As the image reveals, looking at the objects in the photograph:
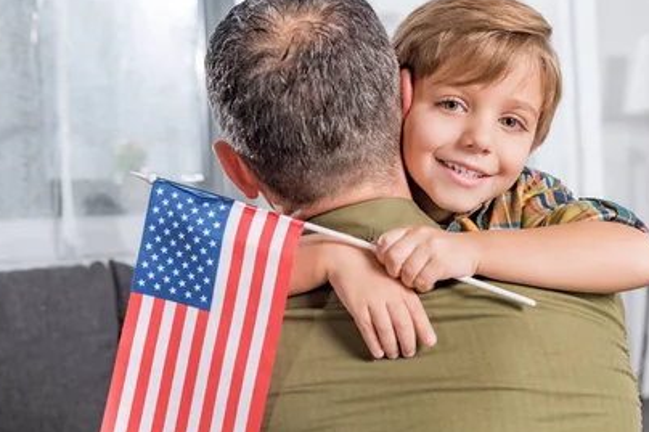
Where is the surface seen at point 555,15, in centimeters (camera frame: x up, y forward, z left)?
(79, 429, -91)

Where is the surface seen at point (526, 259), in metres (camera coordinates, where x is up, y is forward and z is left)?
(-0.04, 0.91, -0.17)

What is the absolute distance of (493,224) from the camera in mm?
1240

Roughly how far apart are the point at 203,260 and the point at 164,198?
0.06 meters

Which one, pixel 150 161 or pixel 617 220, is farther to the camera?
pixel 150 161

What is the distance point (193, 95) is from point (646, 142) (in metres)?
2.09

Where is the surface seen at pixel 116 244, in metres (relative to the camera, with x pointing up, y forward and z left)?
(-0.09, 3.33, 0.64)

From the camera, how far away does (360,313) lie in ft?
2.75

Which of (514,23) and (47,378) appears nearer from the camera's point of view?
(514,23)

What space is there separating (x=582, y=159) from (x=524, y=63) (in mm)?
3351

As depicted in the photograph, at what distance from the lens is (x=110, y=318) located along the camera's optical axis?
8.91ft

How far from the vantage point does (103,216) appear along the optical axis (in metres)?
3.30

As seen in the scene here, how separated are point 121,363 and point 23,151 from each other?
2.30m

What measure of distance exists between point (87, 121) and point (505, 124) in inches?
90.3

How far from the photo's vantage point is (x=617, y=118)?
4.51 meters

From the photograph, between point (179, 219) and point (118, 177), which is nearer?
point (179, 219)

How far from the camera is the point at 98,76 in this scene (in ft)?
10.7

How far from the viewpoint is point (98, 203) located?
10.8ft

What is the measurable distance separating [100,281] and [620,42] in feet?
8.83

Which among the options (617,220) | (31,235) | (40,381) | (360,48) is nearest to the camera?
(360,48)

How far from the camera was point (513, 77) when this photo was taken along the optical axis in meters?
1.10

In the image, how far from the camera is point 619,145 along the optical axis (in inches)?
177

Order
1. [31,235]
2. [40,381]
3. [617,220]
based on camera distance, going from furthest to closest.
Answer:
[31,235]
[40,381]
[617,220]
